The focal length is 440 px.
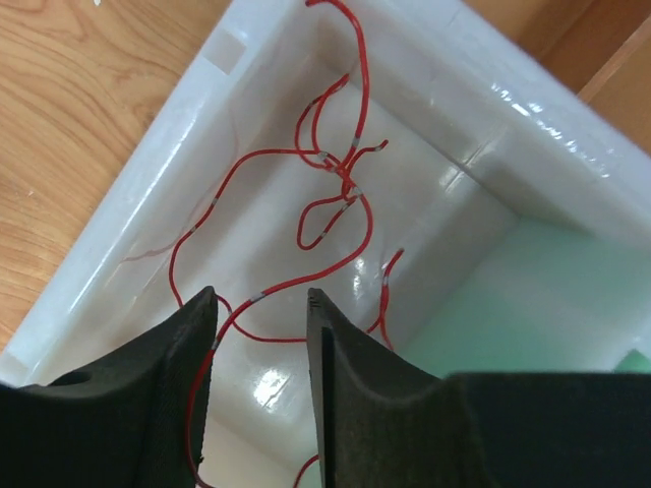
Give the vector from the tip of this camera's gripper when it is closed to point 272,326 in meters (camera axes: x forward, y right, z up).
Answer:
(0.033, -0.001, -0.016)

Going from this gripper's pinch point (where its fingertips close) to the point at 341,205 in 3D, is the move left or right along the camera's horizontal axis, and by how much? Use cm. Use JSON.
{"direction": "right", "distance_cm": 2.7}

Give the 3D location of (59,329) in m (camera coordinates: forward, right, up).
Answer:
(0.099, -0.064, -0.021)

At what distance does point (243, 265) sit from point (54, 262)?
0.080 m

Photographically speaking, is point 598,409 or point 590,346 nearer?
point 598,409

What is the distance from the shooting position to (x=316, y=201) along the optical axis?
17.1 centimetres

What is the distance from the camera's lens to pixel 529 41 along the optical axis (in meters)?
0.160

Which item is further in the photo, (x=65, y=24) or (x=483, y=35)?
(x=65, y=24)

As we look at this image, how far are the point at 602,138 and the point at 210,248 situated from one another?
0.131 meters

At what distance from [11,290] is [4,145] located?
6.1 cm

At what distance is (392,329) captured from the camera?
0.181m

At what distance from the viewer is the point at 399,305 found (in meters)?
0.180

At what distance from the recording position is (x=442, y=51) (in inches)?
3.56

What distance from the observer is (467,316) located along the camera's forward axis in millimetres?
156

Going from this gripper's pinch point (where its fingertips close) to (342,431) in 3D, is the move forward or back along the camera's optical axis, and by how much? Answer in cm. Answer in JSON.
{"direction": "back", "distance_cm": 7.6}

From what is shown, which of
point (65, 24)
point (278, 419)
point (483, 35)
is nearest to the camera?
point (483, 35)

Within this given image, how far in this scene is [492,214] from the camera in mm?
174

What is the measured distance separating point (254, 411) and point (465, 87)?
152 mm

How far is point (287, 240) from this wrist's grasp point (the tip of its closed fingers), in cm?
3.3

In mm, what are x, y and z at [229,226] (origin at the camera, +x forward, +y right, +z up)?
(171, -38, 7)

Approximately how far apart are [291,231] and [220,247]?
0.096 feet

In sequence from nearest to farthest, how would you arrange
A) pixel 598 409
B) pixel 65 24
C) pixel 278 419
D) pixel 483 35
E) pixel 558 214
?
pixel 598 409 → pixel 483 35 → pixel 558 214 → pixel 65 24 → pixel 278 419

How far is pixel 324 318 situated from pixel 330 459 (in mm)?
33

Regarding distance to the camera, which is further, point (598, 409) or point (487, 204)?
point (487, 204)

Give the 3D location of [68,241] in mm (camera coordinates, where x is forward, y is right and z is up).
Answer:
(170, -106, 1)

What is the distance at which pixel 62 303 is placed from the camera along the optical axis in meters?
0.098

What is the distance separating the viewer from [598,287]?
11.0 cm
